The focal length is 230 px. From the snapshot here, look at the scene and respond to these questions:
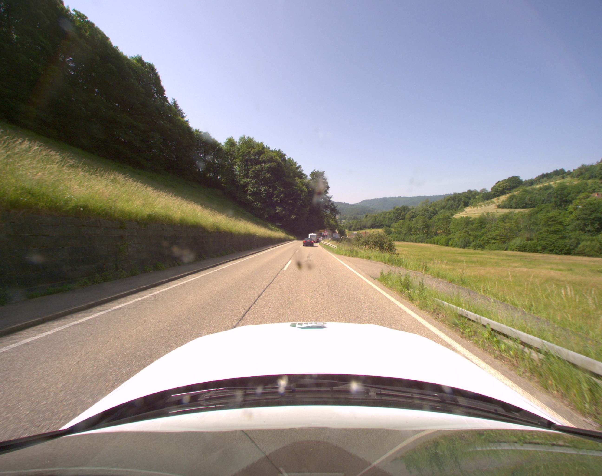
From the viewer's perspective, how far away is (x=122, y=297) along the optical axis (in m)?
5.76

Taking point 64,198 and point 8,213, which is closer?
point 8,213

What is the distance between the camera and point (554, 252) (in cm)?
7830

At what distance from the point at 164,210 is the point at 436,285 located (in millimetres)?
12470

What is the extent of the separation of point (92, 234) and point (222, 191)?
239ft

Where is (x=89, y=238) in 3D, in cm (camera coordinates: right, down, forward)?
(-657, 5, 686)

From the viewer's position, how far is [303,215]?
74.2 m

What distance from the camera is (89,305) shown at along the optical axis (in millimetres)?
4968

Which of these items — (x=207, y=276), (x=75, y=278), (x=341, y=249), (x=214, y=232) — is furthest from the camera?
(x=341, y=249)

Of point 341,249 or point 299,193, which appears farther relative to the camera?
point 299,193

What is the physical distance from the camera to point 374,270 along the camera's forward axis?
10.4 meters

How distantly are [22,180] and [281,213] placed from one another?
210 ft

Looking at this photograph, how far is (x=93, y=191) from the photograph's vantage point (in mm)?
7174

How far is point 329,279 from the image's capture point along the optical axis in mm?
7924

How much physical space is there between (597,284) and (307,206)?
60128mm

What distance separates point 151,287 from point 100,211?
3214 mm

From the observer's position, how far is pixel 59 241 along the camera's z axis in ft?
19.7

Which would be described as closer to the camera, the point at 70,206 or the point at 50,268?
the point at 50,268

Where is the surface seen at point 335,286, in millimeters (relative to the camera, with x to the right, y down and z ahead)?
(915, 1506, 6844)

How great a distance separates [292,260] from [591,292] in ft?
131

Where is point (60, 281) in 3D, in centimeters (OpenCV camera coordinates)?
(-633, 114, 583)

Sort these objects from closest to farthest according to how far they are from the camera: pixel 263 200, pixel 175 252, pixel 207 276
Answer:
pixel 207 276, pixel 175 252, pixel 263 200

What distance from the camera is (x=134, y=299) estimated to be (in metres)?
5.51
